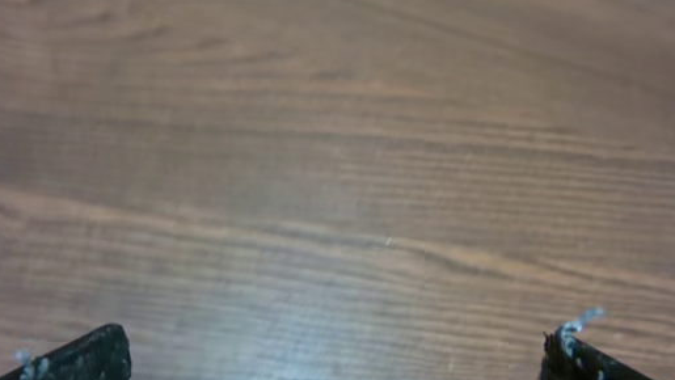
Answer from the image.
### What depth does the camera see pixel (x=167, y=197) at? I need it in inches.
7.6

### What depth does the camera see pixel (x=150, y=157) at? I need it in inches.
7.9

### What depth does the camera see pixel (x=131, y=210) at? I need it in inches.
7.2

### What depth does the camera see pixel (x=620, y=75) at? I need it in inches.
16.6

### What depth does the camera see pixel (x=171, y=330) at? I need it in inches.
6.4

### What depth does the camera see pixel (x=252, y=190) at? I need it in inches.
8.2

